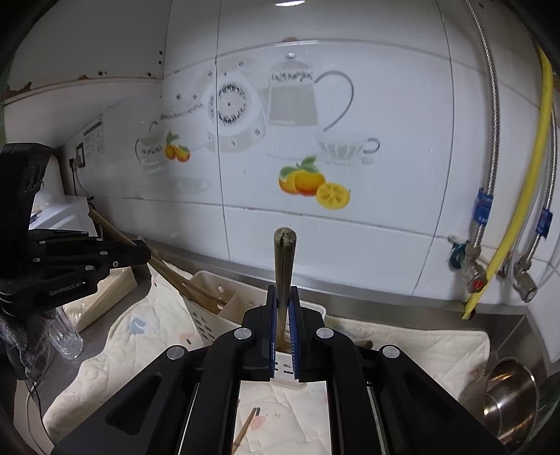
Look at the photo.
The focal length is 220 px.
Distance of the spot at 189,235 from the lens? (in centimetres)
41.3
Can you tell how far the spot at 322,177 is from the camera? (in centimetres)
27.4
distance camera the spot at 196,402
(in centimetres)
4.4
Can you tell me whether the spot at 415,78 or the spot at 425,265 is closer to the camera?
spot at 415,78
